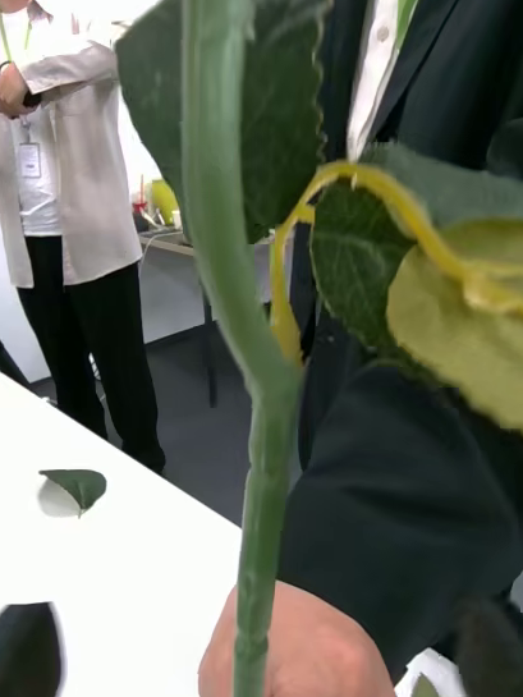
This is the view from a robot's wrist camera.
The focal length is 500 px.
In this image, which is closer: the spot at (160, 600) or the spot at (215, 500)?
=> the spot at (160, 600)
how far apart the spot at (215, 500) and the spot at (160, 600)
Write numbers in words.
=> one hundred twenty-five centimetres
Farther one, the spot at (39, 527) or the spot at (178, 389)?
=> the spot at (178, 389)
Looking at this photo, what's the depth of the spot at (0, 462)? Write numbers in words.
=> seventy-one centimetres
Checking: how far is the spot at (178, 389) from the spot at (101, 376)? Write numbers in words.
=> ninety-five centimetres
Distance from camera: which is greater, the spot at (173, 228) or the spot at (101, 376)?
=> the spot at (173, 228)
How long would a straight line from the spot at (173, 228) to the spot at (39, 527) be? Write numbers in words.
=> two hundred nineteen centimetres
